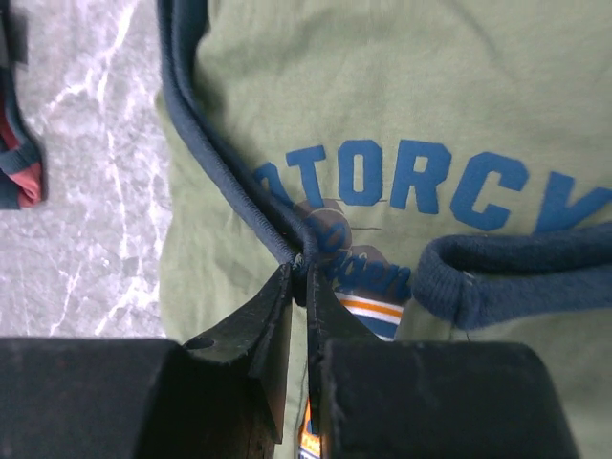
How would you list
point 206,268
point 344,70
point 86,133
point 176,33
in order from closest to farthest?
1. point 344,70
2. point 176,33
3. point 206,268
4. point 86,133

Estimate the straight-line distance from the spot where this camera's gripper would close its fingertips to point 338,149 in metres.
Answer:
0.054

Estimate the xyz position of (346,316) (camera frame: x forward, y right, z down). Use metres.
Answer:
(0.092, 0.008, 0.022)

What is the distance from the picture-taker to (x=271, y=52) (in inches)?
6.44

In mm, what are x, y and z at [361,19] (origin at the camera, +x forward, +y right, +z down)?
(143, 19, -80)

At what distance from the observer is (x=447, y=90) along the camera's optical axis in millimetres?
132

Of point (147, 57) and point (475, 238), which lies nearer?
point (475, 238)

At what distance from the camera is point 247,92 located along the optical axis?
0.177m

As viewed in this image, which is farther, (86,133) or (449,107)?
(86,133)

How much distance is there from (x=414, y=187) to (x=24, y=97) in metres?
0.316

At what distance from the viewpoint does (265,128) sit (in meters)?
0.174

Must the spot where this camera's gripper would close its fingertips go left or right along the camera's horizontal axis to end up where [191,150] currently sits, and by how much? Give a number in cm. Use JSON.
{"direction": "left", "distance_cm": 5.4}

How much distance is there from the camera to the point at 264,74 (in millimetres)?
170

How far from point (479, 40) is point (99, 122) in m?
0.230

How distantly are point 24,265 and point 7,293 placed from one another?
62 mm

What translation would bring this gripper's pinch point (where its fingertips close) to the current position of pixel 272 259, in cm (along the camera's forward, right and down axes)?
(3.4, -1.5, -0.3)

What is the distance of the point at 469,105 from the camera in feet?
0.424

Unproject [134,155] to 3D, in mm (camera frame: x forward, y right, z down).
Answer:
(231, -111, -45)

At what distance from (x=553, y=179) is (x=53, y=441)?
137 mm

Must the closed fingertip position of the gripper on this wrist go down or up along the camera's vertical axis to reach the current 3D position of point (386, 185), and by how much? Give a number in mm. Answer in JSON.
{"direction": "up", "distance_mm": 35}

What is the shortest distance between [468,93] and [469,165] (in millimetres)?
25

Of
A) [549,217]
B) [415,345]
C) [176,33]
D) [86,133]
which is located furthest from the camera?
[86,133]

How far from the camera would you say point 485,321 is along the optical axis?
11.1 cm

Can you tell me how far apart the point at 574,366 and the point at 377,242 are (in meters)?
0.079

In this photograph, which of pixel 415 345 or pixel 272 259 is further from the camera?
pixel 272 259

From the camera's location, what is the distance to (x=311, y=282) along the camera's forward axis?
120 mm

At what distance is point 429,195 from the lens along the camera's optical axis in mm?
140
